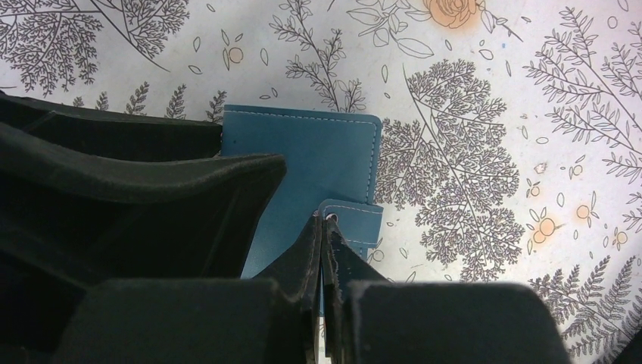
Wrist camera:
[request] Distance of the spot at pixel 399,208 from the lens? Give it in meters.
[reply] 0.184 meters
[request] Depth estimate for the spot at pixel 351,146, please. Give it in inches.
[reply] 6.0 inches
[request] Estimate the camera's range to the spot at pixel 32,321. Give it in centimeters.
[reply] 6.7 centimeters
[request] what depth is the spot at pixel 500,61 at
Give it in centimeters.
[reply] 17.6 centimeters
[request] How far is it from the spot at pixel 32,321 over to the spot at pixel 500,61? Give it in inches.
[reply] 8.4 inches
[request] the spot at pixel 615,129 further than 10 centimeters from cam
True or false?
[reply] true
